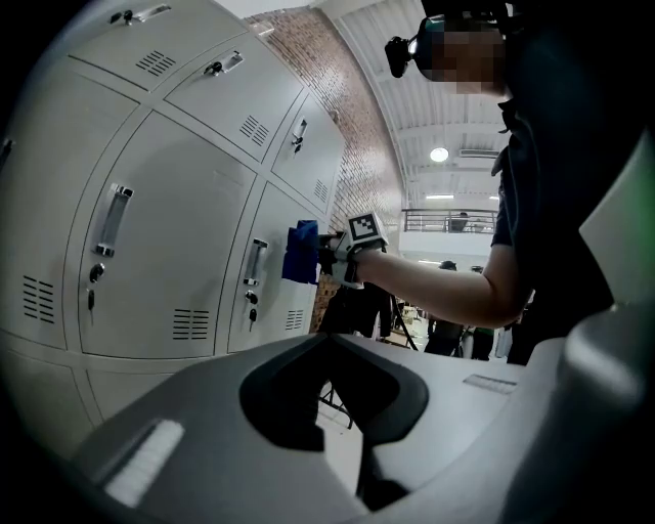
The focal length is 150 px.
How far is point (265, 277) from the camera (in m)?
0.365
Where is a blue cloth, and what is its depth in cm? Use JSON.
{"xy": [301, 257], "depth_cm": 37.5}
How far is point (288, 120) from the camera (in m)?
0.362
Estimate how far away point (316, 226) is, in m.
0.378
